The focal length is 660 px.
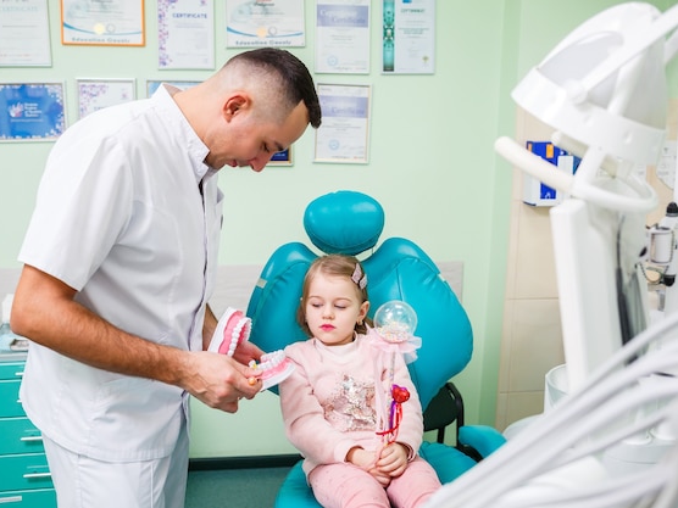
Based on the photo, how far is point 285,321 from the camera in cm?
198

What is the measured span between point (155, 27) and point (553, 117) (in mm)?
2156

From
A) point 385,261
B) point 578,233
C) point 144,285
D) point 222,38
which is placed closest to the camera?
point 578,233

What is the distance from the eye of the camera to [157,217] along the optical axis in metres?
1.37

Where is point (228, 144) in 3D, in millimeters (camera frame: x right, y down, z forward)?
(-242, -241, 1442)

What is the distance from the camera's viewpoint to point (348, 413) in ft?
6.21

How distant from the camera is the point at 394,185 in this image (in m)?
2.67

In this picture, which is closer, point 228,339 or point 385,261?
point 228,339

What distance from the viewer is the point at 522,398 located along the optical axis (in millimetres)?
2806

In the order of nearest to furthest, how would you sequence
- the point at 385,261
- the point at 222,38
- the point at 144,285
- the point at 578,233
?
the point at 578,233 < the point at 144,285 < the point at 385,261 < the point at 222,38

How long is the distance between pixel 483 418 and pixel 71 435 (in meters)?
1.92

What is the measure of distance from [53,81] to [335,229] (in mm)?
1288

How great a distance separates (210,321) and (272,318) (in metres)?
0.21

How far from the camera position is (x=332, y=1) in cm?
249

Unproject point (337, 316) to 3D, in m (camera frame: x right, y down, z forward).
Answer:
(-0.01, 0.19, 1.97)

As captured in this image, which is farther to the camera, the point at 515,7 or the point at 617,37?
the point at 515,7

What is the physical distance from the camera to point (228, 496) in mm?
2675

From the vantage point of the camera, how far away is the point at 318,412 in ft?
6.14

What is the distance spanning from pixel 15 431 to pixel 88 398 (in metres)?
1.00

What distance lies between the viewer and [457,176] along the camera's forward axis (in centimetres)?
270

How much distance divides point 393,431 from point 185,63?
61.8 inches

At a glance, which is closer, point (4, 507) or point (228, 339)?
point (228, 339)

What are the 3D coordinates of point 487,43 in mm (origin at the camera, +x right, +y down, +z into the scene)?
(586, -835, 2618)
